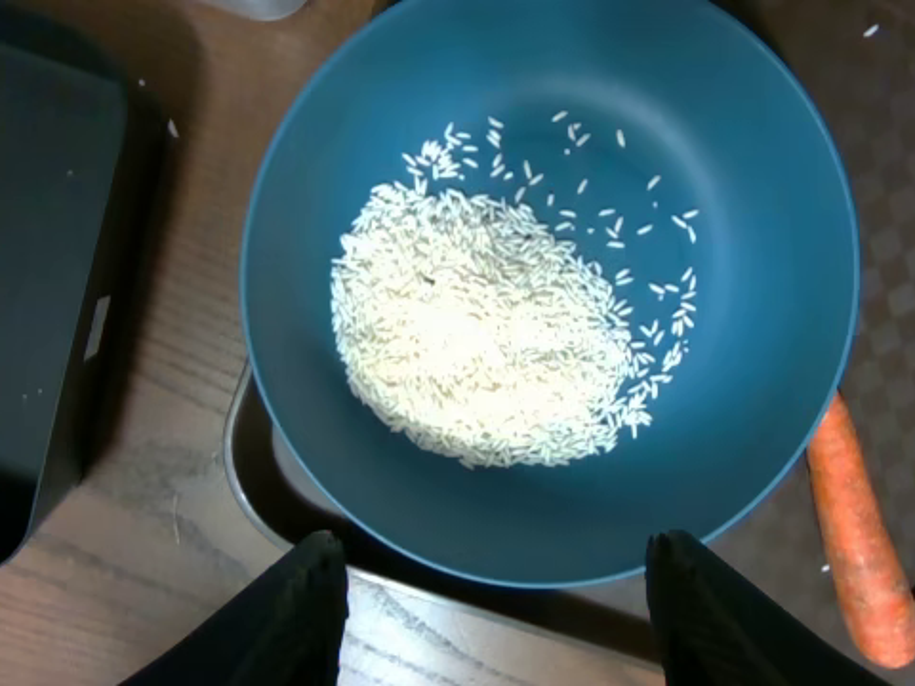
> If I add a logo on one half, which half keeps it off the carrot, right or left?
left
> Would tapping the carrot from the right move it closer to the middle of the image?
yes
